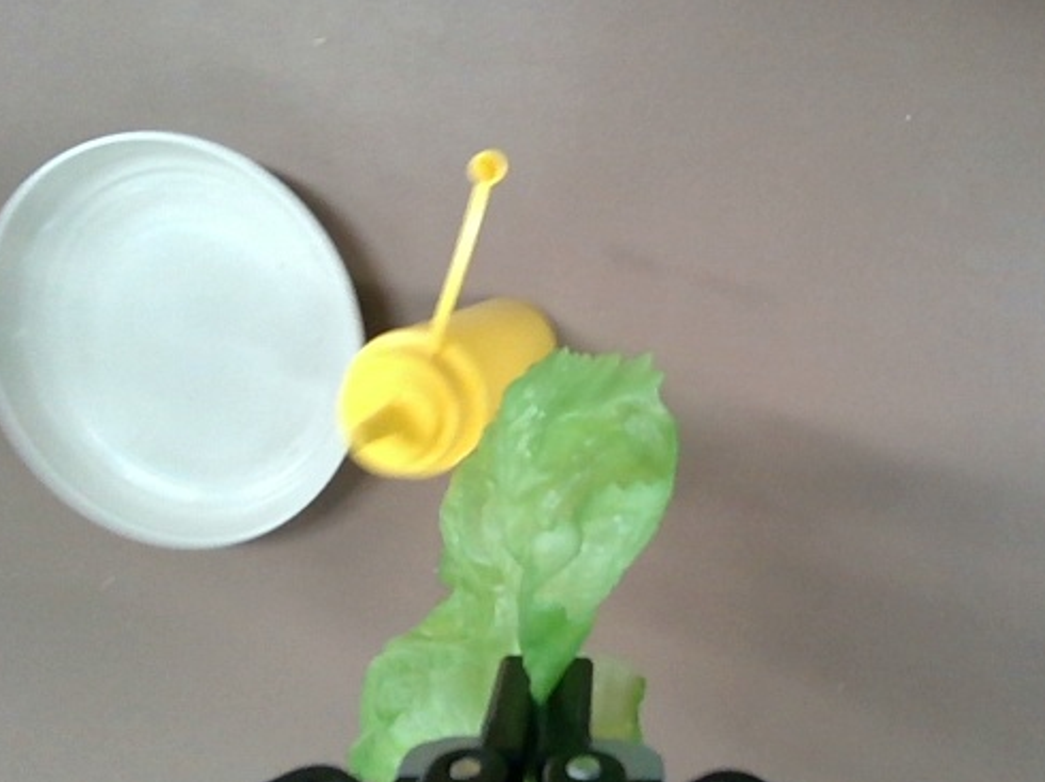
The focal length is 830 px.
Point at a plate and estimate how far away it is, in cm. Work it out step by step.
Pixel: (169, 320)
Edge pixels: (131, 535), (198, 138)
Apparent size = sqrt((198 - 131)^2 + (535 - 138)^2) = 403 px
True size: about 19.9 cm
Depth = focal length * true size / apparent size = 830 * 19.9 / 403 = 41.0 cm
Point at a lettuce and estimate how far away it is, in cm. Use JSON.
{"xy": [553, 506], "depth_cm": 16.2}
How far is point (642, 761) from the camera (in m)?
0.128
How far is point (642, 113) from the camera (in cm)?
36.4
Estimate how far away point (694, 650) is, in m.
0.413
